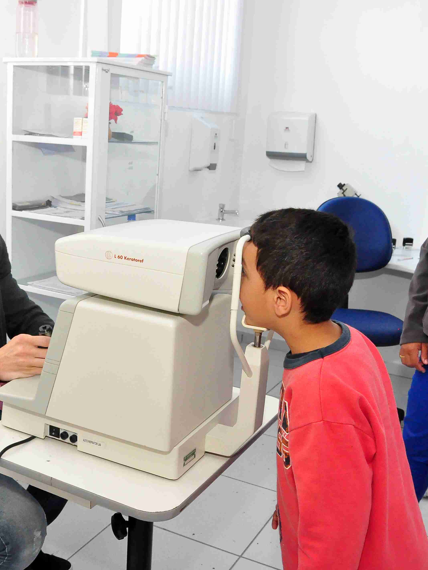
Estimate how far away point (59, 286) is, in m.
2.557
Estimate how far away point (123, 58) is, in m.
2.490
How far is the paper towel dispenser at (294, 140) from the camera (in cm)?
380.3
